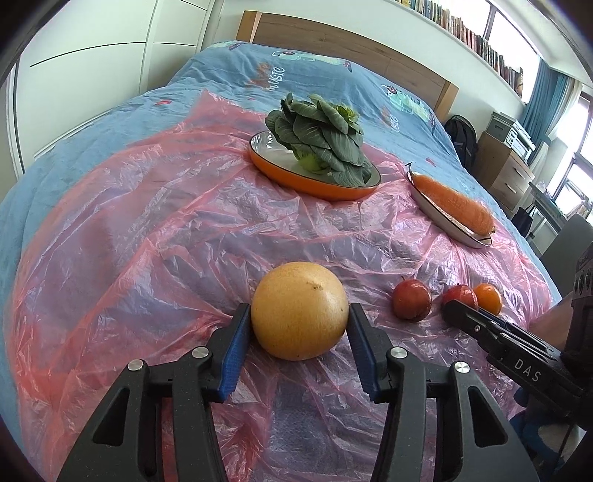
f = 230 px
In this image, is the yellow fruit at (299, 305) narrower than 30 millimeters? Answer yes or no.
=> no
